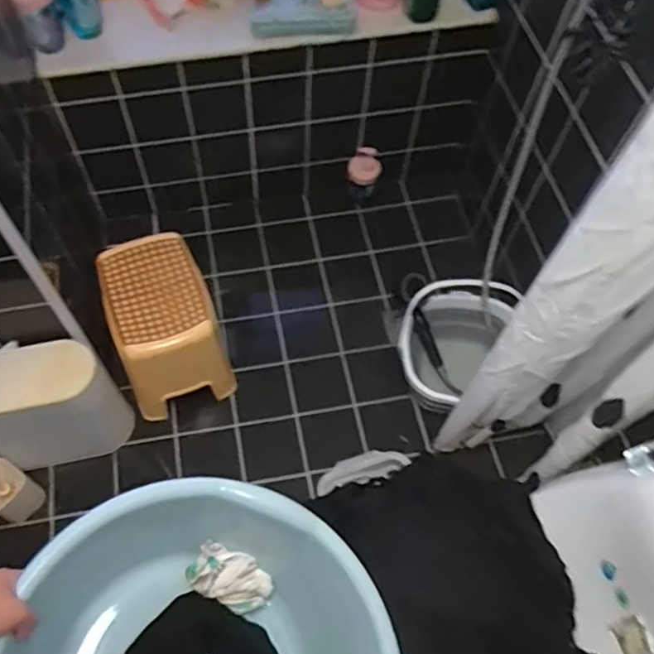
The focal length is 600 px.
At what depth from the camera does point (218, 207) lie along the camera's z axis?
1.81 metres

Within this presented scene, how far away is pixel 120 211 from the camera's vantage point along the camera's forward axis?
1.70m

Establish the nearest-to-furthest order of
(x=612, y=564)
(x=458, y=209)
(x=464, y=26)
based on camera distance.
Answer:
(x=612, y=564)
(x=464, y=26)
(x=458, y=209)

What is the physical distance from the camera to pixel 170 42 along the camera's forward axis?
149.6 centimetres

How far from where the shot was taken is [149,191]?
170.0 centimetres

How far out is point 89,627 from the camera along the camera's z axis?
2.554 ft

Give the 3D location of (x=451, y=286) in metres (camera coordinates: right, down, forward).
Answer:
(0.288, -0.093, 1.441)

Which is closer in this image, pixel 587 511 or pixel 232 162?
pixel 587 511

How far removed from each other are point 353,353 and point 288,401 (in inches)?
8.56

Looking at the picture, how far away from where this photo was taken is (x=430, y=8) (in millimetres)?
1433

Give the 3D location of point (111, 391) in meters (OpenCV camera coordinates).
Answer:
(-0.476, 0.143, 1.289)

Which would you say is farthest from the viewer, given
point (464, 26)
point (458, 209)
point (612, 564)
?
point (458, 209)

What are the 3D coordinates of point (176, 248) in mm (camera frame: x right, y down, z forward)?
(-355, -183, 1400)

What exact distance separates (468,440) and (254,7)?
1.13 metres

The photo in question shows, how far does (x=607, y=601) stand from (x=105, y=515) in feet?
2.10

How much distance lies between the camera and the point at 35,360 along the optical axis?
46.61 inches

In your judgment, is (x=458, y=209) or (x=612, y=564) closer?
(x=612, y=564)

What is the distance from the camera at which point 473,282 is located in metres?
1.42

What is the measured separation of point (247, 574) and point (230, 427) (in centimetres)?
68.4

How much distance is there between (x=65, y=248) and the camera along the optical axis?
1663mm

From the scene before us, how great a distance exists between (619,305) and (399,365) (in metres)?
0.77

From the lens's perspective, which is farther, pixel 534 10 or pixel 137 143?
pixel 137 143

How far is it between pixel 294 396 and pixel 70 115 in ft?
2.83
